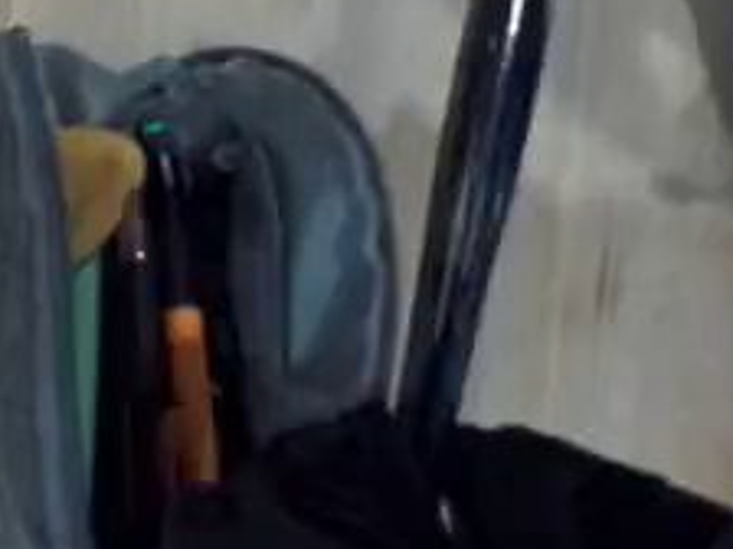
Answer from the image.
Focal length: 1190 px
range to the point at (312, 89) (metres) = 0.289
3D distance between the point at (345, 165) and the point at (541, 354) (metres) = 0.133
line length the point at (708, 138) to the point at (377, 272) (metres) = 0.185
